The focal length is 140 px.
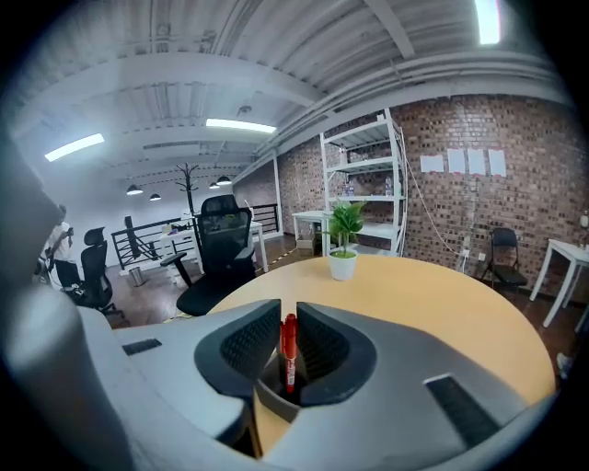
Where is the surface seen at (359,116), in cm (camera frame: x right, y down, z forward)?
(90.4, -167.9, 148.9)

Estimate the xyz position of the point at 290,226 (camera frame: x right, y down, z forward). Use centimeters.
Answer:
(-11.3, -22.0, 338.9)

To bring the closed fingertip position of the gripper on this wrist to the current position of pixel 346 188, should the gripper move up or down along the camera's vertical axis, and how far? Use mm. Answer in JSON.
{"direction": "up", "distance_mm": 611}

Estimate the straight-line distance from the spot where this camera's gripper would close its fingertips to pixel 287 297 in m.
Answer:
0.314

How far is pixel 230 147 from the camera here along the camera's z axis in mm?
2946

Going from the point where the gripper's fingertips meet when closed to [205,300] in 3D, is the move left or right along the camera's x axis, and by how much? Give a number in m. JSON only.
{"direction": "left", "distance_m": 0.535}

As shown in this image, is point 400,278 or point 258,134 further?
point 258,134

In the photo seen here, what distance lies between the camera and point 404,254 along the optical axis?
4.977 ft

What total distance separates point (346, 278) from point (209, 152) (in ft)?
12.758

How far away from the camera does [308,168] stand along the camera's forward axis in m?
2.506

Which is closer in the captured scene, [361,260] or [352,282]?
[352,282]

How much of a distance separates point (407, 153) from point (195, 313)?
7.954 feet

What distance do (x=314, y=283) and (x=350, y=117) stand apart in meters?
2.338

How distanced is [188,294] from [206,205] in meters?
0.653

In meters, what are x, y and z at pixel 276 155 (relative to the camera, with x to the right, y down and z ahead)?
(-0.452, -1.962, 3.118)

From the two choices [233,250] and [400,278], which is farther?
[233,250]

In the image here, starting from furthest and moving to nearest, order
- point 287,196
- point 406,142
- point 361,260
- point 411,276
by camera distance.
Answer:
point 287,196 > point 406,142 > point 361,260 > point 411,276

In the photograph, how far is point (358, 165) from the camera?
1275 mm

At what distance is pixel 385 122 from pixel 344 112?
1.060 meters

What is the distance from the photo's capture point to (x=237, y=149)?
3.082m

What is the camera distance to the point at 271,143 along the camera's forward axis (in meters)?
2.707

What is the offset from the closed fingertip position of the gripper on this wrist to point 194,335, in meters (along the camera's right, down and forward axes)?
(-0.044, -0.002, -0.054)

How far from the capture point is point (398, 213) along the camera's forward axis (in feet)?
3.670

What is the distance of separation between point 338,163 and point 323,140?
582 mm

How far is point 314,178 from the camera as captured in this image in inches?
96.60

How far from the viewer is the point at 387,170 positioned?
146.0 centimetres

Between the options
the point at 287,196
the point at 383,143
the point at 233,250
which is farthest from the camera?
the point at 287,196
